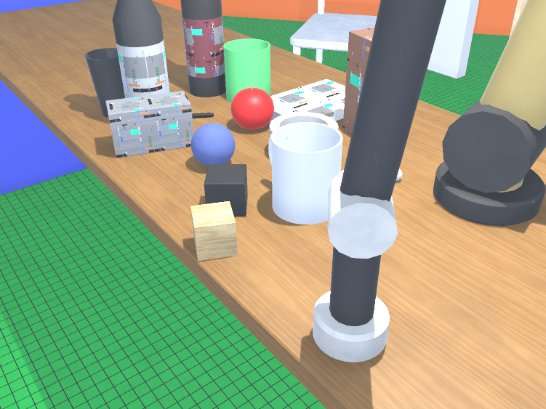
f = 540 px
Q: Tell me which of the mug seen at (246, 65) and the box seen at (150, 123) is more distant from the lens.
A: the mug
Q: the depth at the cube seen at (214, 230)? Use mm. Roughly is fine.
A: 615 mm
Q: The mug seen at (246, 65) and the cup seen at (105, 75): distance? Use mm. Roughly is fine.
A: 250 mm
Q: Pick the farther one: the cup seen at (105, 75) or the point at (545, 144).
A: the cup seen at (105, 75)
